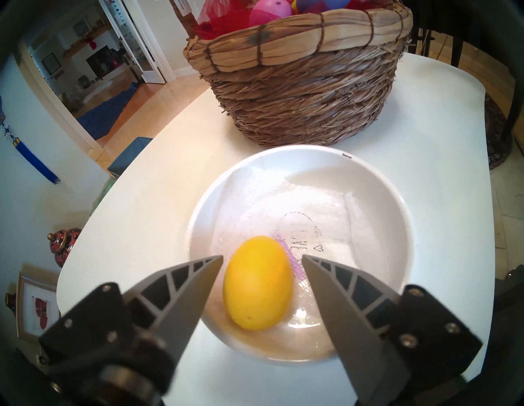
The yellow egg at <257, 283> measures 0.040m across.
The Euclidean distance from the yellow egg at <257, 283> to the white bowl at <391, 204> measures 0.091m.
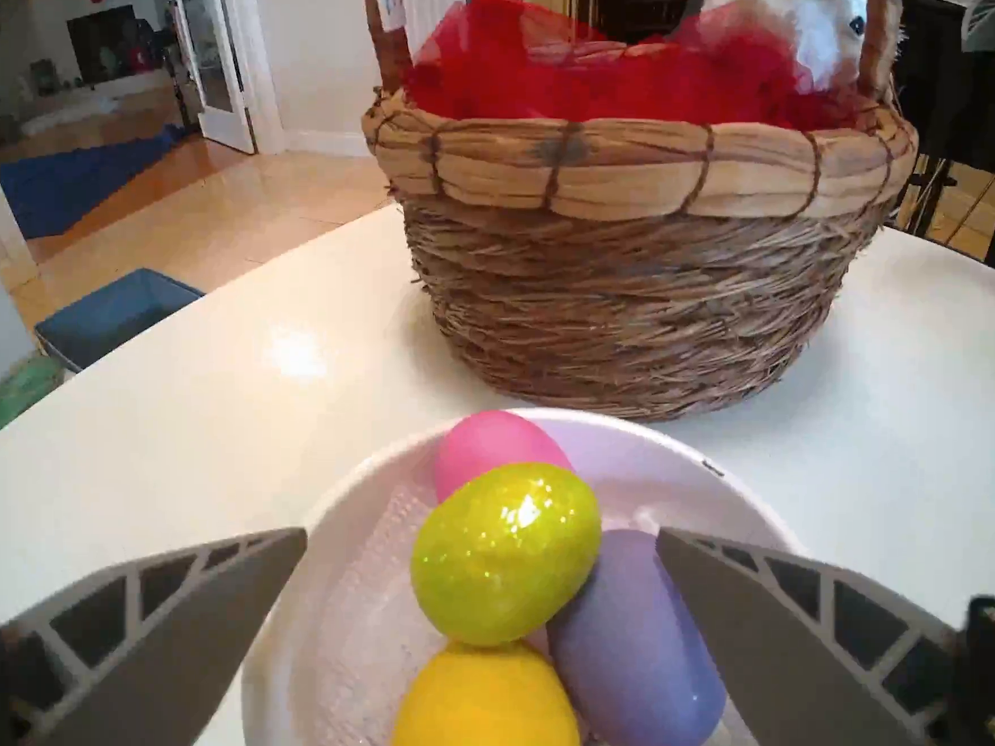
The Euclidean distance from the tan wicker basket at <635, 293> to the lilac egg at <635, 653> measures 0.119m.
